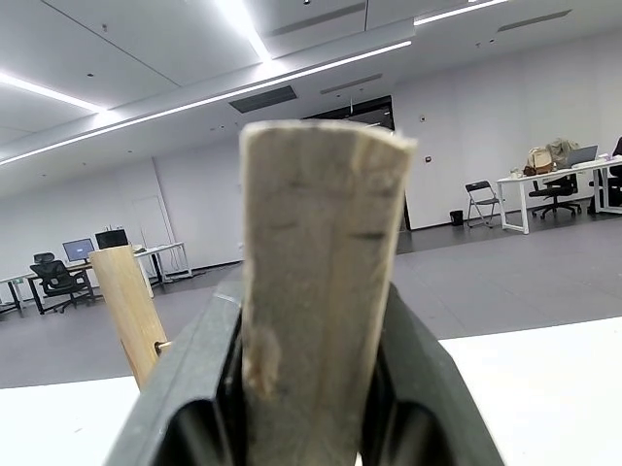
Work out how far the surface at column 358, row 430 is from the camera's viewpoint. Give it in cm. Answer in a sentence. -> It's roughly 6.4 centimeters from the lens.
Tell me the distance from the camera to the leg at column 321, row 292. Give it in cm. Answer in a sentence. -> It's roughly 5.8 centimeters from the lens.
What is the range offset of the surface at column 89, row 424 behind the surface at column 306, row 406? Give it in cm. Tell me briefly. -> by 31.2 centimeters
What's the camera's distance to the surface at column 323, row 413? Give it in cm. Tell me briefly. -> 6.3 centimeters.
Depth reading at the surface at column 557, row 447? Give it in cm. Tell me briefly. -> About 22.0 centimeters.
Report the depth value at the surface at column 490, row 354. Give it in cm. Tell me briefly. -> Looks like 35.0 centimeters.
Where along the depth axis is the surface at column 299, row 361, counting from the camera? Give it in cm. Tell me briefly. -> Estimated at 6.1 centimeters.
